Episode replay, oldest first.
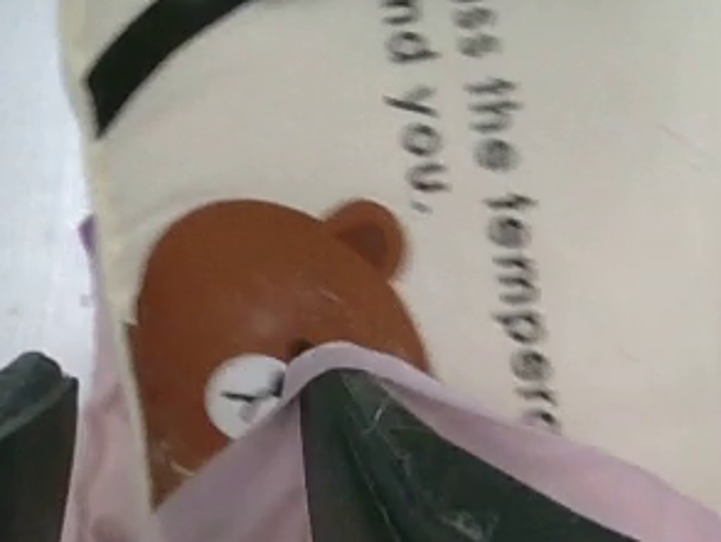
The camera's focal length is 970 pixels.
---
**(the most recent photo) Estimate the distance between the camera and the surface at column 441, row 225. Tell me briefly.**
It's about 24.5 centimeters away.

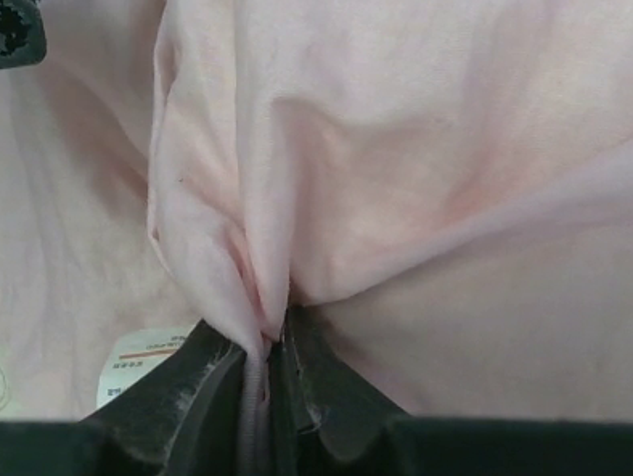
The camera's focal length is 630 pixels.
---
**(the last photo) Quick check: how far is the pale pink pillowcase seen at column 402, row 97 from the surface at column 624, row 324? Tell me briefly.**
Estimated: 8.7 centimeters.

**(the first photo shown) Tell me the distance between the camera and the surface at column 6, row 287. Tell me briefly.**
Somewhere near 33.2 centimeters.

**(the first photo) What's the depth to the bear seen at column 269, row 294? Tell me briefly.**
That's 24.3 centimeters.

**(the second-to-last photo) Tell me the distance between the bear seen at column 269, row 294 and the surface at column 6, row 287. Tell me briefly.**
~13.6 centimeters

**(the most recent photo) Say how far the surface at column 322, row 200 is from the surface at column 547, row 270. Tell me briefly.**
~6.5 centimeters

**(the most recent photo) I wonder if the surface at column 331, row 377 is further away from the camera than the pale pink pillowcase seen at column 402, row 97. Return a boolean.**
False

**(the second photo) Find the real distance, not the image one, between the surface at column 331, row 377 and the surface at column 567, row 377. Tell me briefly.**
Just about 10.7 centimeters.

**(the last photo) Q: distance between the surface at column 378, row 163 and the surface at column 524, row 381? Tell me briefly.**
Straight line: 7.5 centimeters.

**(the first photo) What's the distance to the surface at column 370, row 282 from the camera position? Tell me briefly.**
It's roughly 24.4 centimeters from the lens.

